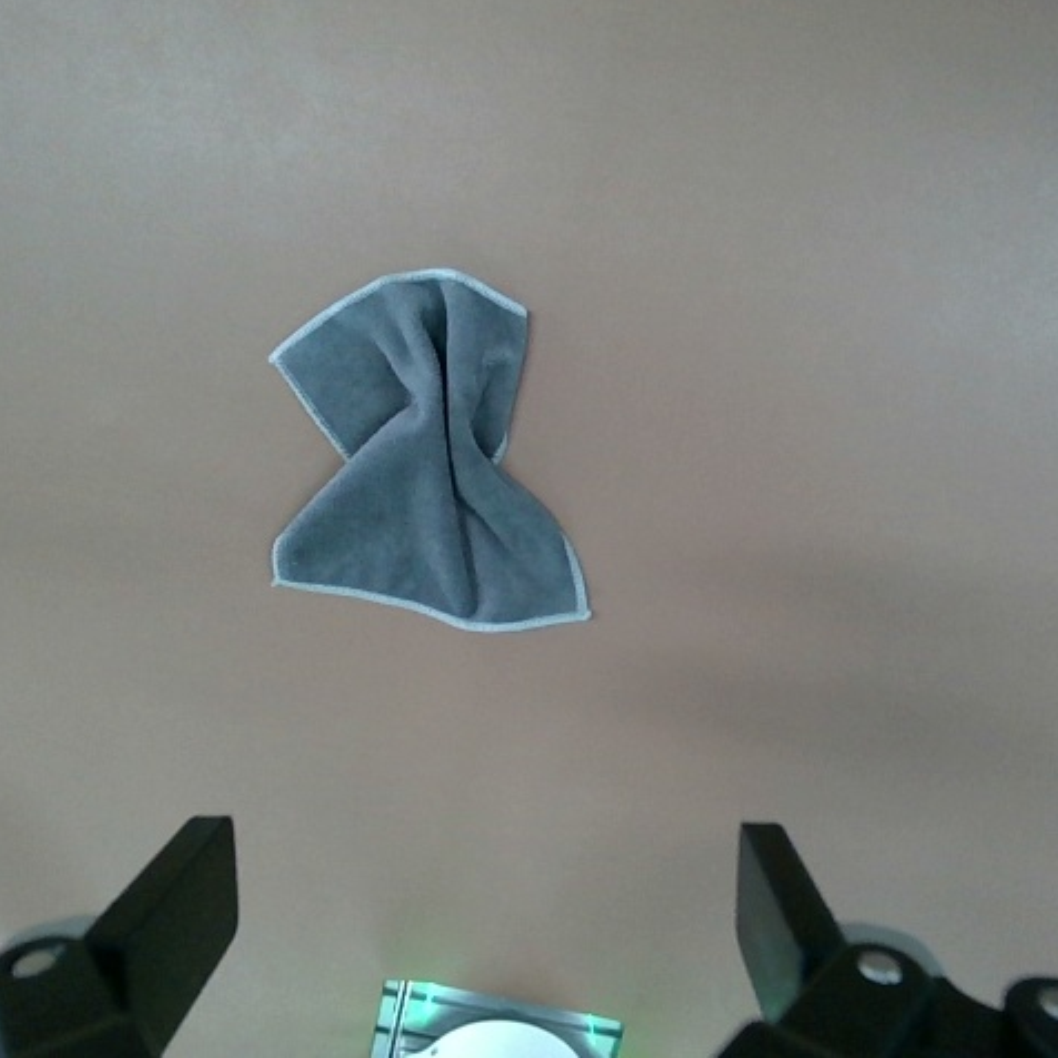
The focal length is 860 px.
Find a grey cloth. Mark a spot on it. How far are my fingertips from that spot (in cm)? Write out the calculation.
Where the fingertips would meet: pixel (495, 841), depth ~ 16.4 cm
Grey cloth: pixel (405, 370), depth ~ 54.5 cm
Forward = object depth - fingertip depth = 54.5 - 16.4 = 38.1 cm
Right of the fingertips ~ -8.2 cm
Down from the fingertips ~ -16.0 cm
Straight-line distance = sqrt(forward**2 + right**2 + down**2) = sqrt(38.1**2 + (-8.2)**2 + (-16.0)**2) = 42.1 cm
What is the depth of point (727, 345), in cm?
55.1
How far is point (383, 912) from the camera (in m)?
0.67
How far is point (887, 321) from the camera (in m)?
0.55
